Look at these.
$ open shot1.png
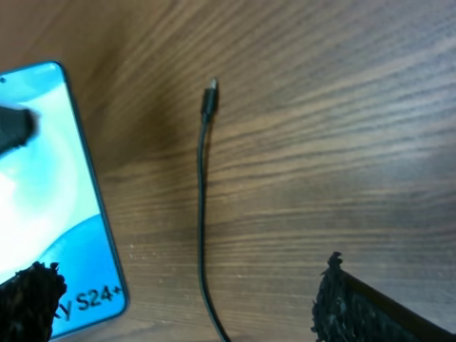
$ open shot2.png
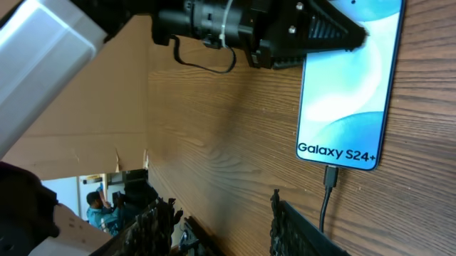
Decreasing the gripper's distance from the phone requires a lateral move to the right.
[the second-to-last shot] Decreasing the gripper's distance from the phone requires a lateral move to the left.
